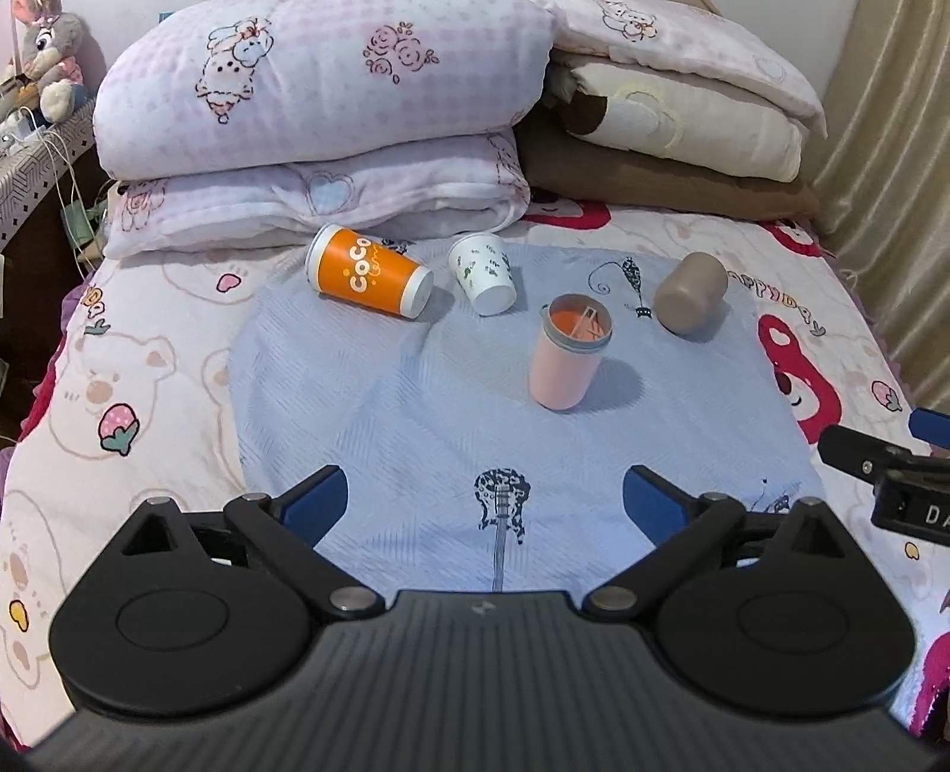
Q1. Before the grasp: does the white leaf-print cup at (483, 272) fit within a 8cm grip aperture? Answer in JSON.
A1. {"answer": true}

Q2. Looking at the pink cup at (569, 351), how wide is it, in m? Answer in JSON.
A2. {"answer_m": 0.061}

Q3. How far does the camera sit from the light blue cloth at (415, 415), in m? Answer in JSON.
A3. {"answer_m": 0.432}

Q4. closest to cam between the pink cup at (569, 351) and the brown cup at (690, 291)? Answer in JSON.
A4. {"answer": "pink cup"}

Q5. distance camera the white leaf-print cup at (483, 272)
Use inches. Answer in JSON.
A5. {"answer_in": 19.3}

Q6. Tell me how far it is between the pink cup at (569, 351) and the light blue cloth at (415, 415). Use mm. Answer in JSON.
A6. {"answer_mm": 165}

